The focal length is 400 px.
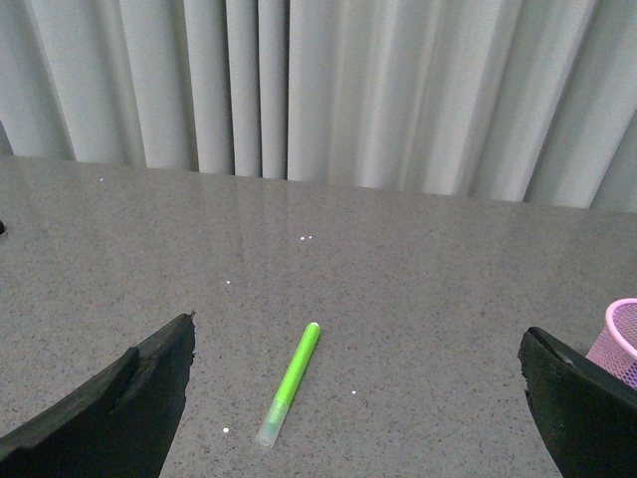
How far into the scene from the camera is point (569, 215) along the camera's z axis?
674 millimetres

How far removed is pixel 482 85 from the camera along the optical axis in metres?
0.61

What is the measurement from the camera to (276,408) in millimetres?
334

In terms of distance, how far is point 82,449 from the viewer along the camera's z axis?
0.06 m

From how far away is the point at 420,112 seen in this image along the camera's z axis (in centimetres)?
67.2

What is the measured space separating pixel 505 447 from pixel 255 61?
0.61m

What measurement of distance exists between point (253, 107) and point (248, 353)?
17.51 inches

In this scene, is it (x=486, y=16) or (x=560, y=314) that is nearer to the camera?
(x=560, y=314)

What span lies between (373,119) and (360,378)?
0.45 metres

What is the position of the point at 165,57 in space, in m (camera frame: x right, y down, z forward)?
(-0.254, -0.312, 0.656)

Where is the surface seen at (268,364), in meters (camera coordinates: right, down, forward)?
(-0.048, 0.115, 0.380)

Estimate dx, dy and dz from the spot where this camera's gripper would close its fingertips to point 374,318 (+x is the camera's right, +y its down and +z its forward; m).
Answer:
(0.054, 0.060, 0.339)

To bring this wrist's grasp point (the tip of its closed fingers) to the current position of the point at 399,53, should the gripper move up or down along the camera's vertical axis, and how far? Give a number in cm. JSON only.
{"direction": "up", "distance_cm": 31.7}

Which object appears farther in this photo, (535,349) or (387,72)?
(387,72)

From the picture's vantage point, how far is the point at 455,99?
63.8 centimetres

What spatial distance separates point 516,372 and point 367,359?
0.14m

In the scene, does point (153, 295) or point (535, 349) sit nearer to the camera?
point (535, 349)

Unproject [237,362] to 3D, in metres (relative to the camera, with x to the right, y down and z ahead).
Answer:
(-0.077, 0.113, 0.379)

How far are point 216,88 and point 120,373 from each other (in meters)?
0.67

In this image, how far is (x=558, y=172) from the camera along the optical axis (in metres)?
0.69

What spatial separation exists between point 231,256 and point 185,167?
0.33 metres

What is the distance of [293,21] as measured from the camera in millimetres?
589

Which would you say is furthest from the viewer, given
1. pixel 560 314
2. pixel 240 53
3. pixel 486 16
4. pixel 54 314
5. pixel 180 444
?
pixel 240 53

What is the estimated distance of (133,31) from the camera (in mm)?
620

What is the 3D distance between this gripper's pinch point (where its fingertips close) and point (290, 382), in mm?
273

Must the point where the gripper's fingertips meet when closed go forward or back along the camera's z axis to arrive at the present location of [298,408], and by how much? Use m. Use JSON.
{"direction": "forward", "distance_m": 0.239}

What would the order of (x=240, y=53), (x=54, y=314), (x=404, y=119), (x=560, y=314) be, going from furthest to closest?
(x=404, y=119)
(x=240, y=53)
(x=560, y=314)
(x=54, y=314)
